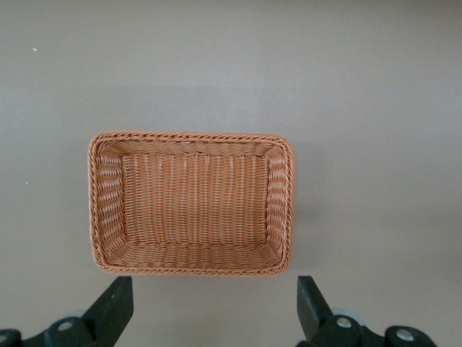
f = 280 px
The estimated depth of the brown basket at <185, 202> from the camera is 525 mm.
Edge to edge, the brown basket at <185, 202> spans 237 mm.
At its longest, the brown basket at <185, 202> measures roughly 336 mm.
